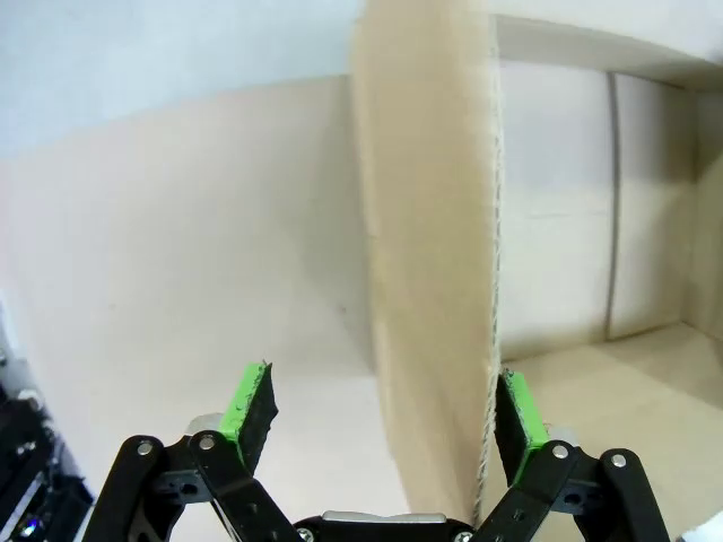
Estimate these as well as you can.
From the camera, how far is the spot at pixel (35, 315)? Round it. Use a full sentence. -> The camera sees the spot at pixel (35, 315) at a depth of 11 inches.
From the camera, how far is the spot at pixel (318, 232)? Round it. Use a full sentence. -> The camera sees the spot at pixel (318, 232) at a depth of 12 inches.
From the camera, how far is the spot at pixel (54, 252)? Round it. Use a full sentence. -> The camera sees the spot at pixel (54, 252) at a depth of 11 inches.
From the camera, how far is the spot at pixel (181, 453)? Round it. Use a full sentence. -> The camera sees the spot at pixel (181, 453) at a depth of 4 inches.
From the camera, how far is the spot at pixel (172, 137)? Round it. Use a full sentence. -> The camera sees the spot at pixel (172, 137) at a depth of 10 inches.
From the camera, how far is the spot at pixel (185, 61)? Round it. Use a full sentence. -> The camera sees the spot at pixel (185, 61) at a depth of 10 inches.
